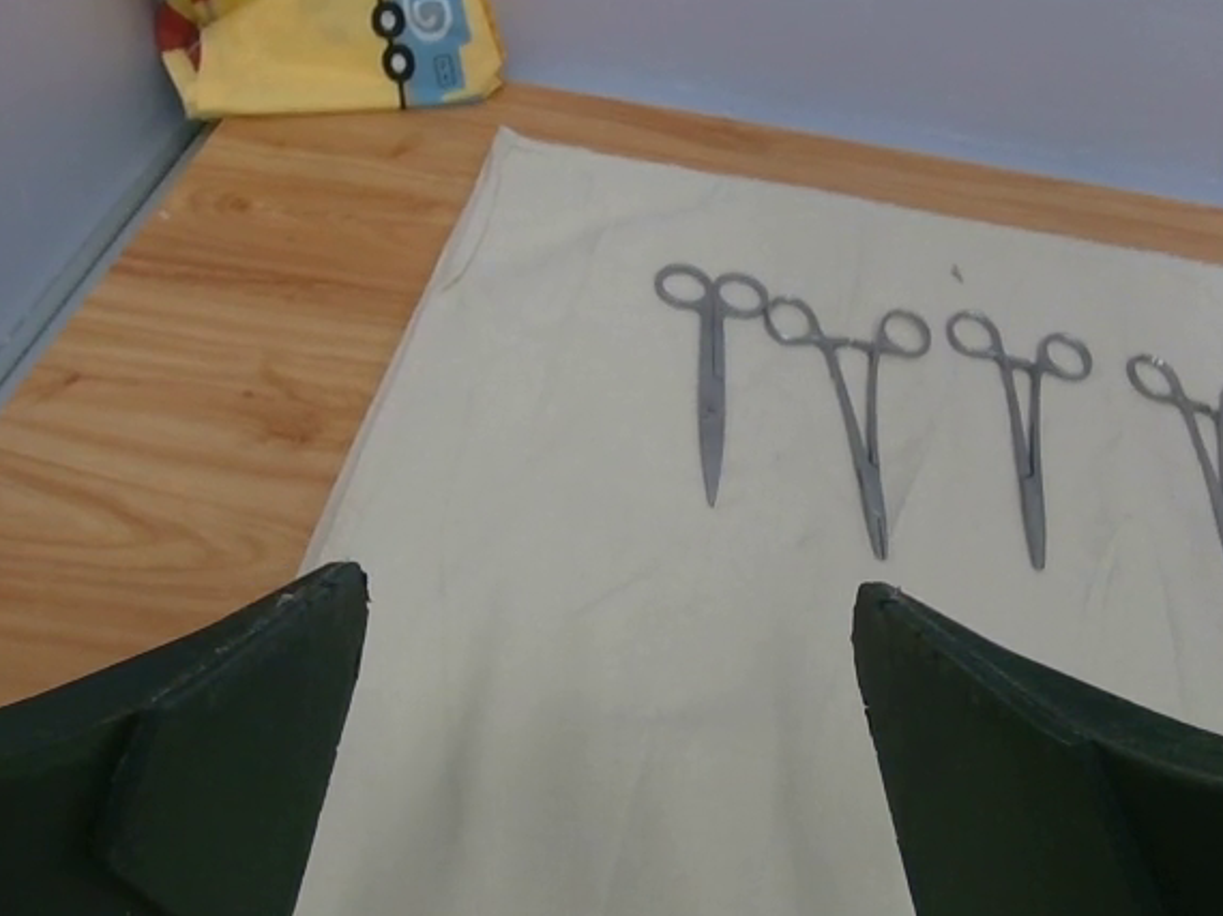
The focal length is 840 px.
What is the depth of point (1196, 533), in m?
0.333
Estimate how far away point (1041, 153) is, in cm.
49.5
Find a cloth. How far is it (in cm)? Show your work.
Pixel: (258, 41)
Opposite edges: (159, 42), (501, 42)
Apparent size = 501 − 159 = 342 px
Real size ≈ 18.2 cm
Depth = focal length × real size ÷ apparent size = 840 × 18.2 ÷ 342 = 44.7 cm
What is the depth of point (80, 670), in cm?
25.7
